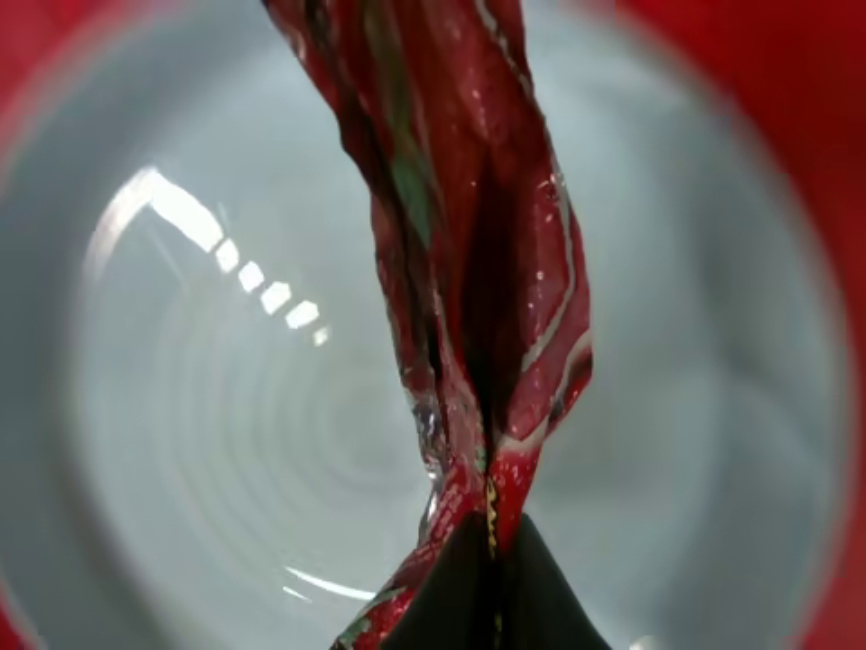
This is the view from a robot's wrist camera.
Do you know how far the fingertips are from the plate at (195,398), in mm?
Answer:
around 79 mm
Break down the path from the hand to the red wrapper at (466,271) into its three gripper-frame parts. In mm, please.
Answer:
4 mm to the left, 41 mm up, 14 mm forward
